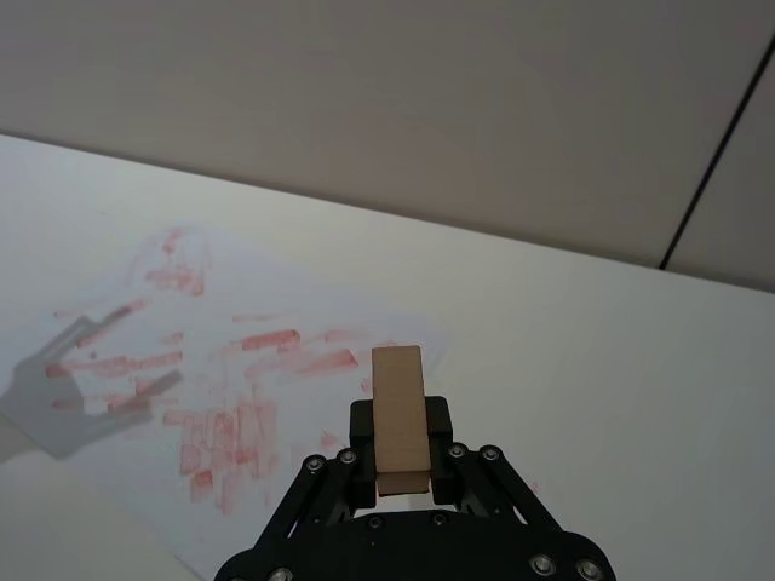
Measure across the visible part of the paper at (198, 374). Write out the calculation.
Physical size ≈ 20.8 cm
Edges: (91, 480), (303, 272)
Size in pixels = sqrt((303 - 91)^2 + (480 - 272)^2) = 297 px
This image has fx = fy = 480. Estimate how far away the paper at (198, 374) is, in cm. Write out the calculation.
Depth = focal length * physical size / size in pixels = 480 * 20.8 / 297 = 33.6 cm
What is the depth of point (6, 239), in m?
0.446
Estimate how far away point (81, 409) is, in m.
0.326
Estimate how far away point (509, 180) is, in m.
0.423
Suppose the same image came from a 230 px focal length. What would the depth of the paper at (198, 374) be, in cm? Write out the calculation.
Depth = focal length * physical size / size in pixels = 230 * 20.8 / 297 = 16.1 cm
